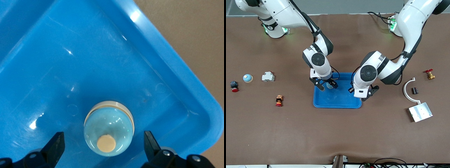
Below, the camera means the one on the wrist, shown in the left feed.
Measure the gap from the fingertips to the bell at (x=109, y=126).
Distance is 21 mm.
